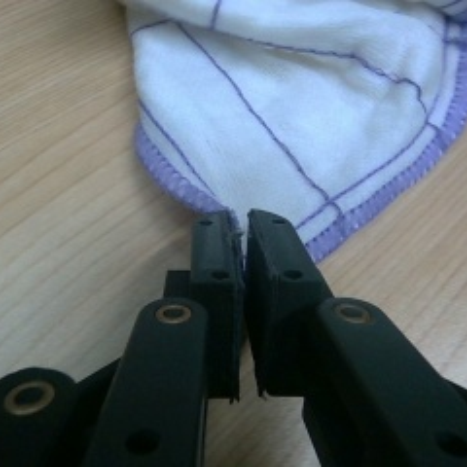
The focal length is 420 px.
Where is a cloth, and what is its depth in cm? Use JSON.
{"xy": [308, 94], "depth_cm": 12.7}
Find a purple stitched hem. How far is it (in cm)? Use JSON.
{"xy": [327, 240], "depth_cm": 10.5}
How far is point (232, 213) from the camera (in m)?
0.102
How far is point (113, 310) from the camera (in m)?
0.108
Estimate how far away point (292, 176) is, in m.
0.111
